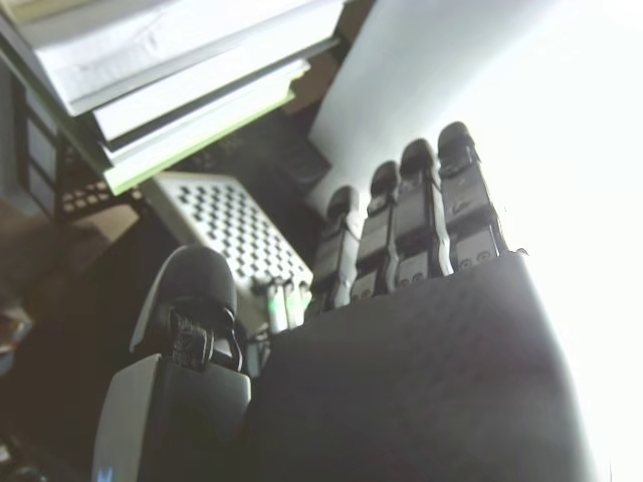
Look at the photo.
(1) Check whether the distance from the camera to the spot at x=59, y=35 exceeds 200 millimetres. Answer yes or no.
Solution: no
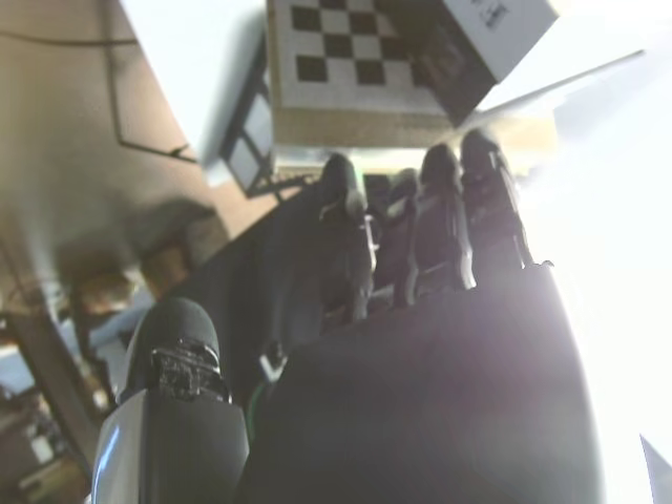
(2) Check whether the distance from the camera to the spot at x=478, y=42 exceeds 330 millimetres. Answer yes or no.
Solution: no
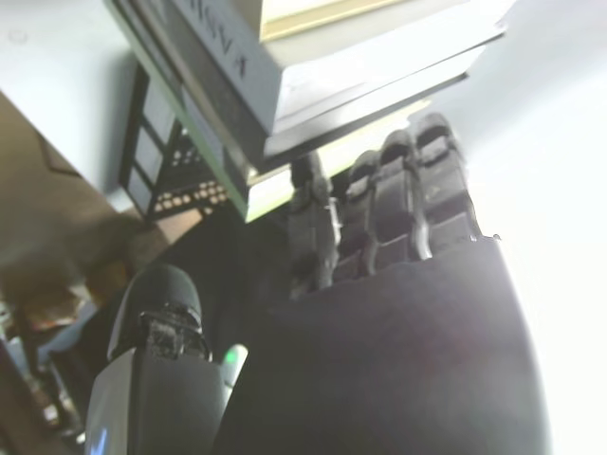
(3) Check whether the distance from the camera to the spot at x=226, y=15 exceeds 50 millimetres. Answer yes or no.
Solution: yes
